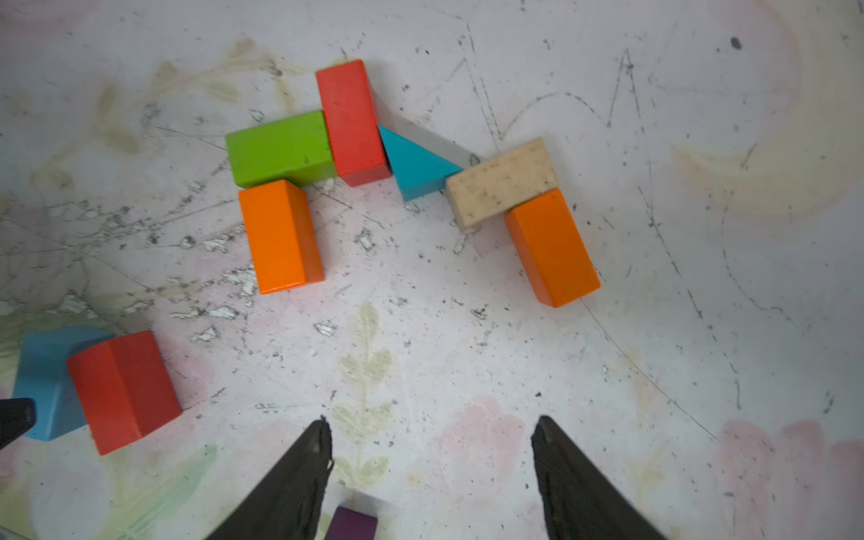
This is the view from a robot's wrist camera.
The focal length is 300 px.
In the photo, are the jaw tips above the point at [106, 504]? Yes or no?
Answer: Yes.
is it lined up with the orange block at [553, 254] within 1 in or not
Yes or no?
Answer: No.
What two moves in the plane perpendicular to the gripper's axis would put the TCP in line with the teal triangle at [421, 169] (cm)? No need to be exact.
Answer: 1 cm to the left / 6 cm up.
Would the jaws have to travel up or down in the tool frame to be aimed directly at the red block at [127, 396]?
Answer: Down.
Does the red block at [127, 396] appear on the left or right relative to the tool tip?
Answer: Left.
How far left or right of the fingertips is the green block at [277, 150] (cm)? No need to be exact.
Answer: 9 cm to the left.
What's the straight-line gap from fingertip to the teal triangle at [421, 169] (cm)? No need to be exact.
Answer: 13 cm.
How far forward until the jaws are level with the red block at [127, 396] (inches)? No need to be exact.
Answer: 3 in.
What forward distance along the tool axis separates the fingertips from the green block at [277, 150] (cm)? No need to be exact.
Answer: 13 cm.
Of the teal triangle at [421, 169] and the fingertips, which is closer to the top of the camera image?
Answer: The teal triangle at [421, 169].
